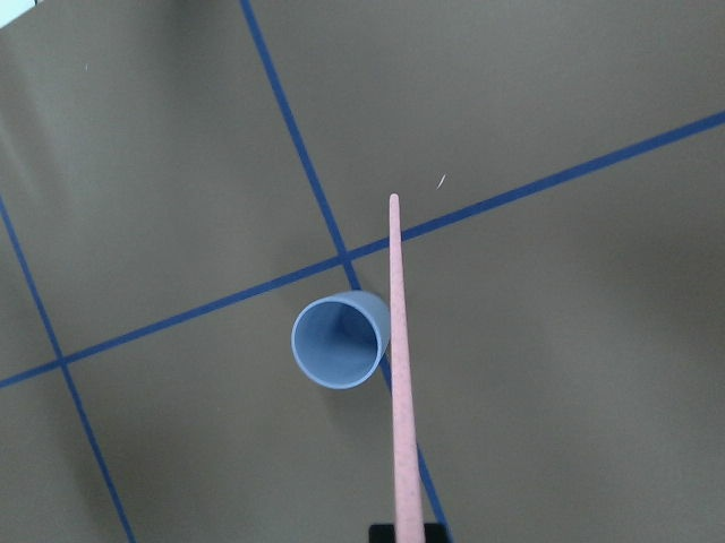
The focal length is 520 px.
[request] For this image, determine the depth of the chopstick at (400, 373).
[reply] approx. 19.8 cm
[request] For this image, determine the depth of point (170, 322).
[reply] approx. 60.3 cm
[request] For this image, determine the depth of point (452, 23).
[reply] approx. 47.9 cm
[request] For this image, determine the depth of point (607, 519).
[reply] approx. 49.7 cm
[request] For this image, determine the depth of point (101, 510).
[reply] approx. 66.9 cm
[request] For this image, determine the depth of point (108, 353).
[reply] approx. 63.3 cm
